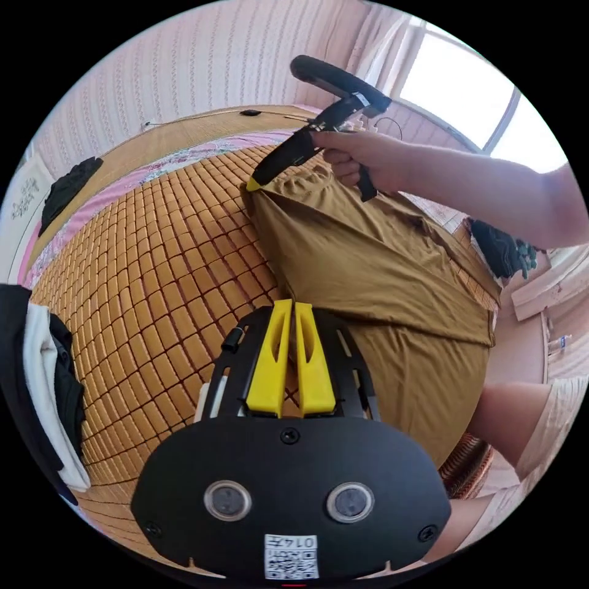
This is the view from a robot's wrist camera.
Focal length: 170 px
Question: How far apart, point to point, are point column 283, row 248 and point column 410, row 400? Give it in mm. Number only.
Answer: 330

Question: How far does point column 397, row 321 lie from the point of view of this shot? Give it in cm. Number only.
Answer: 26.4

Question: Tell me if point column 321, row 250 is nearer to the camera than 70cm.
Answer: Yes.

